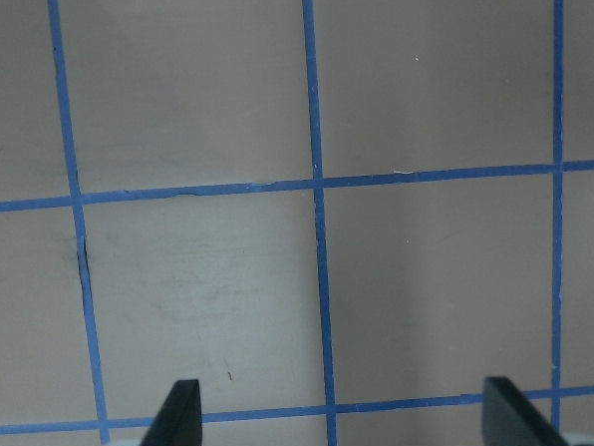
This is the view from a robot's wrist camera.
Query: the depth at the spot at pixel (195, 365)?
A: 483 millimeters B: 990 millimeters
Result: A
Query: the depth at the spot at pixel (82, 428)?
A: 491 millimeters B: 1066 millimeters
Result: A
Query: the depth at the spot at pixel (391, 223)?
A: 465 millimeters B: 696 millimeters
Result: A
